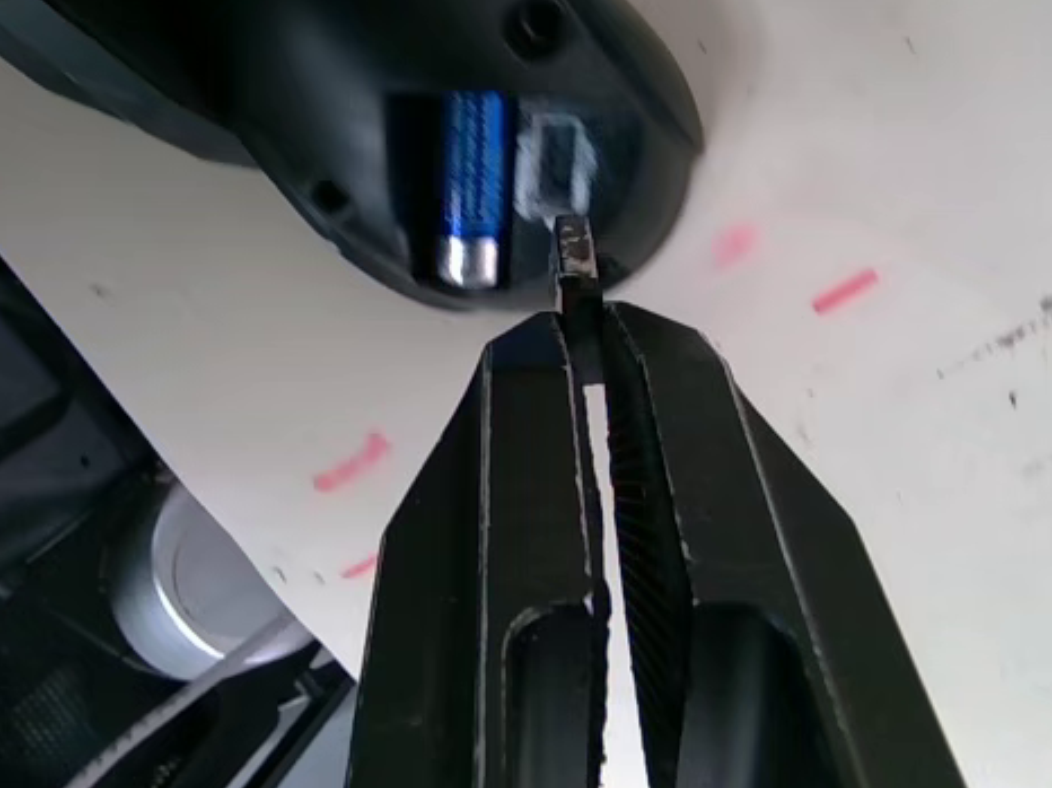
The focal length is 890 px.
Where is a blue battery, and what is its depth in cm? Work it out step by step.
Pixel: (477, 118)
Edges: (444, 188), (507, 192)
Size in the image = √((507 - 444)² + (192 - 188)²) = 63 px
Actual size ≈ 1.0 cm
Depth = focal length · actual size / size in the image = 890 · 1.0 / 63 = 14.1 cm
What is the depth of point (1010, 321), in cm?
14.8
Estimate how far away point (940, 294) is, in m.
0.15
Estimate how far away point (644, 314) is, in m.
0.09
